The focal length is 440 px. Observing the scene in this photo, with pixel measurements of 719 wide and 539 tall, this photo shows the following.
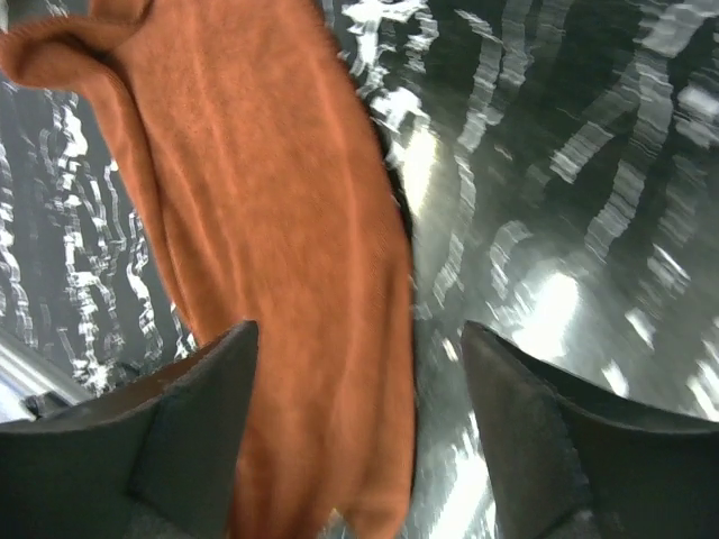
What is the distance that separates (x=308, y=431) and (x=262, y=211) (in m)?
0.17

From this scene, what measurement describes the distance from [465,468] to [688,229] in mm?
194

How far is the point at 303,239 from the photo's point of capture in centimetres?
29.4

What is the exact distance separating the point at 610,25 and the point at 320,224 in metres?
0.18

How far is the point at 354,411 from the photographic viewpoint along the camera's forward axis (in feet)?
1.03

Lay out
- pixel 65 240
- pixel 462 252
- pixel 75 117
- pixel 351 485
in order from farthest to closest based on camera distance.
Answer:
pixel 65 240 > pixel 75 117 > pixel 351 485 > pixel 462 252

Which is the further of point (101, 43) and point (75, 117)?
point (75, 117)

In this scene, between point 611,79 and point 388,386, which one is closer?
point 611,79

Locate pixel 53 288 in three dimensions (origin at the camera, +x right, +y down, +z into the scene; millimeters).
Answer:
(-336, 15, 471)

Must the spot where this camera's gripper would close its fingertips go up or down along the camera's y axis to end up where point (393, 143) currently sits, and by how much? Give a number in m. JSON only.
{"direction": "up", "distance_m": 0.093}

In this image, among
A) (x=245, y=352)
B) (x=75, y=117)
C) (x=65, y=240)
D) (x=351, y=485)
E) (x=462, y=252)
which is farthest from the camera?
(x=65, y=240)

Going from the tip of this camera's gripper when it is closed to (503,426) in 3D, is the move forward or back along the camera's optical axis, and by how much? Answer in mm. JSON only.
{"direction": "back", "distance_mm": 42}

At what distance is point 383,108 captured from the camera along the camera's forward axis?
0.802 feet

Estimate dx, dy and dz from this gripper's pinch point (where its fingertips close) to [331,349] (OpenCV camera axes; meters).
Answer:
(-0.021, 0.034, 0.161)

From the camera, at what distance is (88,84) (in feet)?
1.07

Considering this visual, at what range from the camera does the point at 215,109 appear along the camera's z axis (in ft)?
0.97

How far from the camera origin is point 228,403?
11.7cm

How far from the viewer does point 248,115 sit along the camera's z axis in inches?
11.27

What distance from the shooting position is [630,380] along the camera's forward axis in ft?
0.74

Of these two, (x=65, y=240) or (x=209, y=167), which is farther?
(x=65, y=240)

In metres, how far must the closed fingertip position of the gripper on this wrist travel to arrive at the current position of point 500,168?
0.13

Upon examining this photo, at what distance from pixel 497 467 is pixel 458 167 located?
0.534 feet

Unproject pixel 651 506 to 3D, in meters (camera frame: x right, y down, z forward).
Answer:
(0.038, 0.031, 0.057)

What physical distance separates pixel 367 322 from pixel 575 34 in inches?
7.49

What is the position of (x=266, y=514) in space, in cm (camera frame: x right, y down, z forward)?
(-8.2, 20.4, 37.0)

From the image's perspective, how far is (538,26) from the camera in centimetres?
20.0

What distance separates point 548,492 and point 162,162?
1.092 ft
